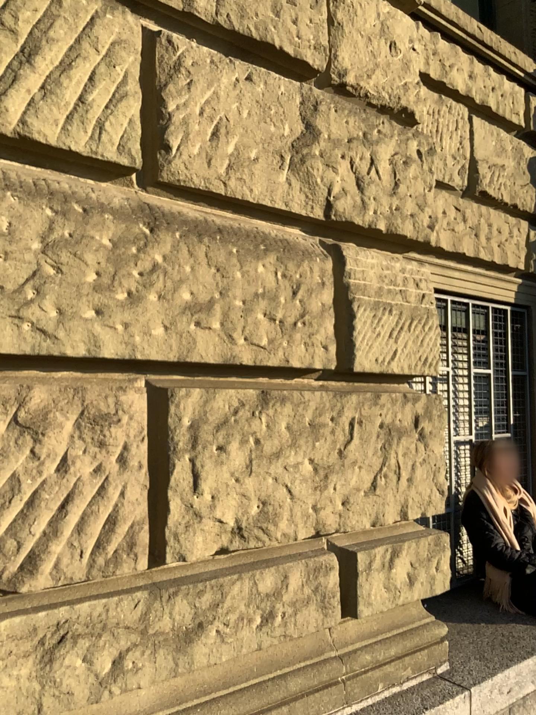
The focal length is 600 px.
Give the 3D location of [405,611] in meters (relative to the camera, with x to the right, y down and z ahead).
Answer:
(0.48, 0.92, 2.09)

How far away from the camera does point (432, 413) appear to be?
2.18 metres

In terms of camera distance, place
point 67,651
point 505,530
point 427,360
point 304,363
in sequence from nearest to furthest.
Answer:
point 67,651
point 304,363
point 427,360
point 505,530

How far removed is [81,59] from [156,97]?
218 millimetres

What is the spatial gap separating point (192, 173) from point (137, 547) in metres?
1.01

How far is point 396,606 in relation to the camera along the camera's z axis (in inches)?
80.0

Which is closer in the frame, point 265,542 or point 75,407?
point 75,407

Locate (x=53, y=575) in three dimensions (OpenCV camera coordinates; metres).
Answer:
(-0.46, 0.49, 1.30)

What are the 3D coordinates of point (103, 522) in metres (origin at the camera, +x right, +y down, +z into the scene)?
(-0.38, 0.40, 1.38)

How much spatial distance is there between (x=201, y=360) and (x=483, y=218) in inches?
86.5

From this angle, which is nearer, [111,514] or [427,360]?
[111,514]

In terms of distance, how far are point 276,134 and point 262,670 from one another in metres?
1.60

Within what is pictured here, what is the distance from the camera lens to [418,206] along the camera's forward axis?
2363 mm

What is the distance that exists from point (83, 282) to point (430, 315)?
1.34 meters

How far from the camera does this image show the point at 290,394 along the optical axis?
1.78 m

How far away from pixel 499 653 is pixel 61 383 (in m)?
1.93

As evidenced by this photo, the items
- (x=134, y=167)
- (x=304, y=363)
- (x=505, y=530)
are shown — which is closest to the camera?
(x=134, y=167)

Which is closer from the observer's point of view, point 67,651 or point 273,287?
point 67,651

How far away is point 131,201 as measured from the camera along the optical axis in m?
1.51

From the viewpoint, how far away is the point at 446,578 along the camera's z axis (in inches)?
86.3

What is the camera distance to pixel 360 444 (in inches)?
76.3

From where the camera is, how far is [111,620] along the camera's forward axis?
1.38m

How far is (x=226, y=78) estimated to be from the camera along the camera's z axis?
179 centimetres
